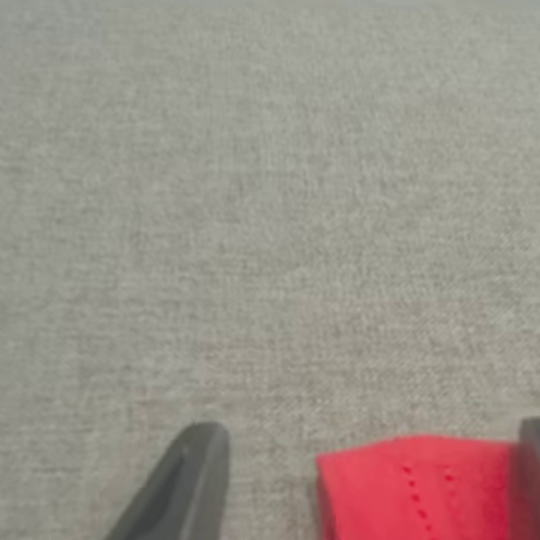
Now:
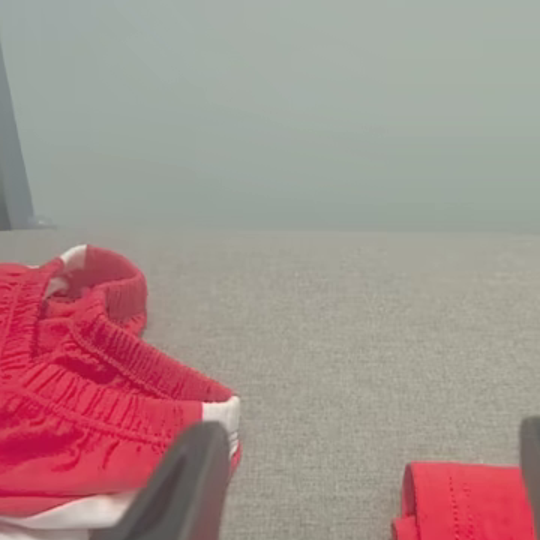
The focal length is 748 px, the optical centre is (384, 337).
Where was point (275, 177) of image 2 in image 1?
out of view
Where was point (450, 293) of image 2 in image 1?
[517, 173]
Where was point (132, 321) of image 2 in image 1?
out of view
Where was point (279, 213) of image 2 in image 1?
out of view
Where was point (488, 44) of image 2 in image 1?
out of view
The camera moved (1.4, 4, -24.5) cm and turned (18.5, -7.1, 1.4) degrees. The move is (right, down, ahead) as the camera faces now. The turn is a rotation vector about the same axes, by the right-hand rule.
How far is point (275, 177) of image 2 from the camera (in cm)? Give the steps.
Same point in image 1: out of view, so can't triangulate
Depth by eye ≈ 78.1 cm
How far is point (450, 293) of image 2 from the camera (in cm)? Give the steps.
Same point in image 1: (517, 173)
Lens distortion: small
Without the rotation = (517, 173) rotated by (-18.5, 7.1, -1.4) degrees = (611, 412)
Disparity in x = 611 - 450 = 161 px
Pixels from centre = 611 - 384 = 227 px
Depth = (focal length · move right - pixels from centre · move ahead) / disparity = (748 · 1.4 - 227 · (-24.5)) / 161 = (1047.2 - (-5561.5)) / 161 = 6608.7 / 161 = 41.0 cm
